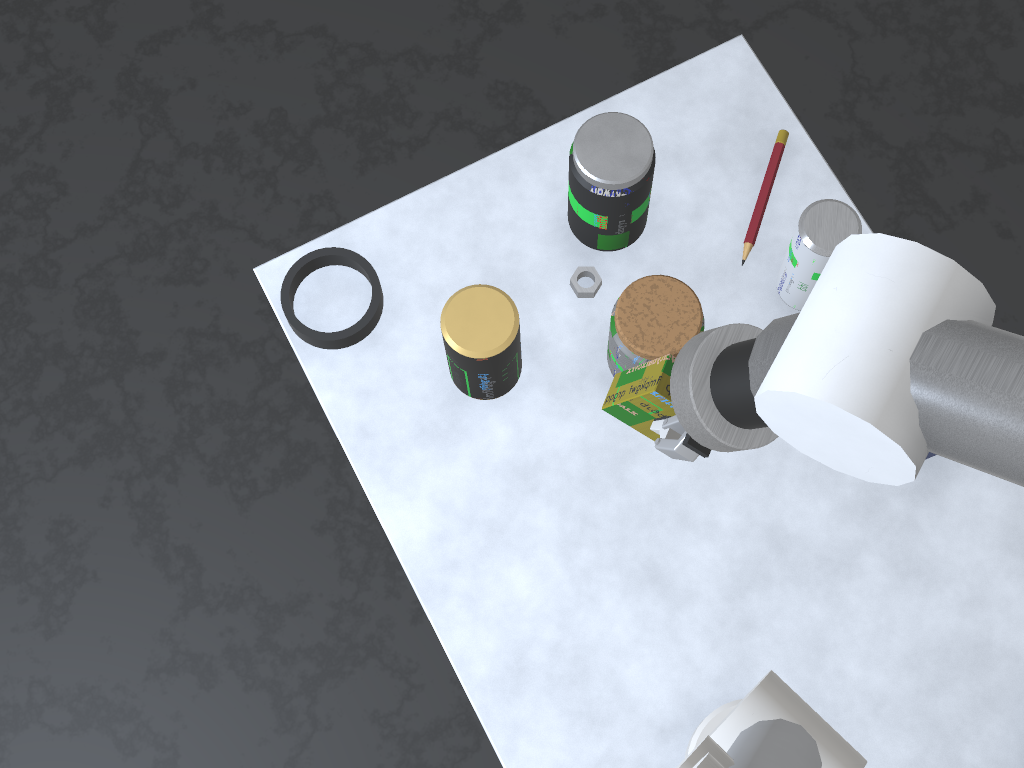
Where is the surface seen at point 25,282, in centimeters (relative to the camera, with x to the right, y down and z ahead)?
(-78.7, -16.4, 235.1)

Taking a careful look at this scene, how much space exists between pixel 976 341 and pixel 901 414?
5.4 centimetres

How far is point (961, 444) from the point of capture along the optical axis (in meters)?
0.757

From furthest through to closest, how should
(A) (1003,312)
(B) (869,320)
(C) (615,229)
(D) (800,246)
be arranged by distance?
(A) (1003,312)
(C) (615,229)
(D) (800,246)
(B) (869,320)

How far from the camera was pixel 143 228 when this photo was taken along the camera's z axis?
2.376m

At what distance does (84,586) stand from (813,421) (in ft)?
5.385

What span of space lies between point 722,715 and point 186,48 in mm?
1707

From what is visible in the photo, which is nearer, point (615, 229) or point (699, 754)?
point (699, 754)

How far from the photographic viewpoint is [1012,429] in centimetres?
73.3

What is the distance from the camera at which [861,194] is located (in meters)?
2.362

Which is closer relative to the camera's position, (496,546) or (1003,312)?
(496,546)

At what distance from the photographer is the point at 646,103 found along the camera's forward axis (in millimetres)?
1404

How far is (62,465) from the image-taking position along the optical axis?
2.253 m

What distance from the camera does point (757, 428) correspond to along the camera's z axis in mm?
931

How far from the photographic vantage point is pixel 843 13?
2.469 m

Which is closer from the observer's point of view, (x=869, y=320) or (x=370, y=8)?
(x=869, y=320)

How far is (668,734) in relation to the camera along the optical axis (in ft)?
3.993

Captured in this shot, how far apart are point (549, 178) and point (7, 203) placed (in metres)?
1.339

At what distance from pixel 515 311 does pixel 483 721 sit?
346mm

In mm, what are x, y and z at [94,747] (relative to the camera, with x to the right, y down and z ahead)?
(-608, 529, 2117)

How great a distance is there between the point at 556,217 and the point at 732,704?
47.6cm

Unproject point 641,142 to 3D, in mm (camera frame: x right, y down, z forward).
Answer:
(110, -205, 1232)

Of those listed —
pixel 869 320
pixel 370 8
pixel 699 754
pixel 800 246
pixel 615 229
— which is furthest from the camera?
pixel 370 8
